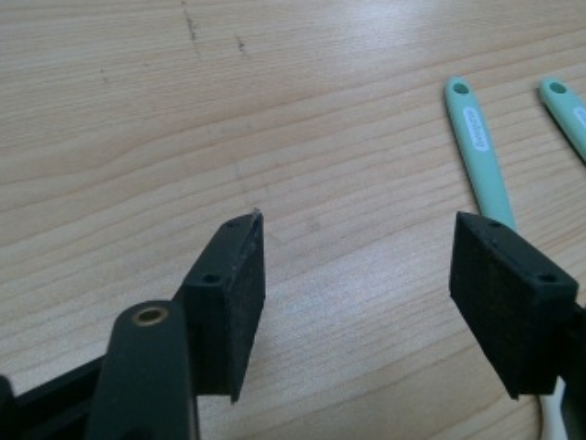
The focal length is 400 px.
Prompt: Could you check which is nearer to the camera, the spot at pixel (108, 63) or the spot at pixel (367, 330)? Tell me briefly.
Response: It's the spot at pixel (367, 330).

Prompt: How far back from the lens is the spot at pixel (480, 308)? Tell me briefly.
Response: About 85 mm.

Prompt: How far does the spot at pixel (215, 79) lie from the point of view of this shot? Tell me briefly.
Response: Maybe 180 mm.

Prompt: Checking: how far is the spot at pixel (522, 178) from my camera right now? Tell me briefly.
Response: Around 166 mm.

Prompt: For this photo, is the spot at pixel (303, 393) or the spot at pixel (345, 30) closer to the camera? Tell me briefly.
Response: The nearer one is the spot at pixel (303, 393).

